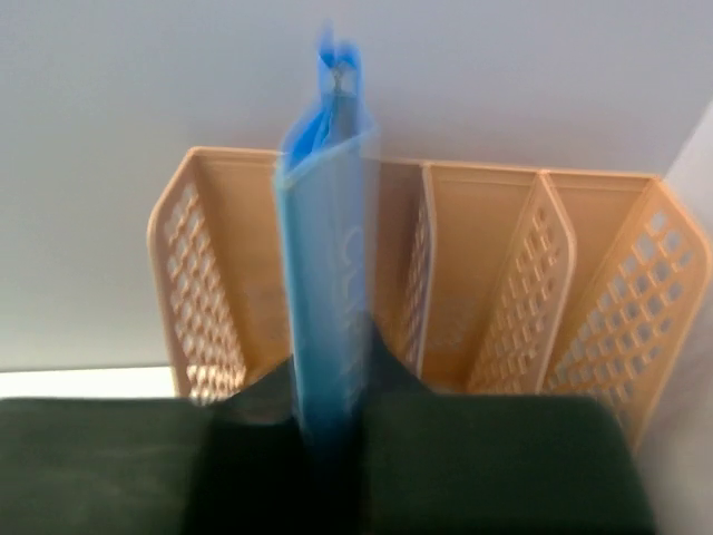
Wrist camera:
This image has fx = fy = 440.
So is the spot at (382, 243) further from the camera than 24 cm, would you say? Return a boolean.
True
